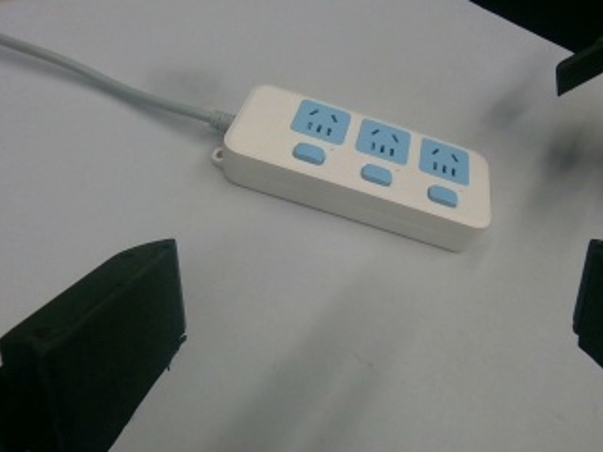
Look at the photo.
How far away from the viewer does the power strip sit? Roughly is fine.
10in or so.
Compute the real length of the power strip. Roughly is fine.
Looks like 6in.
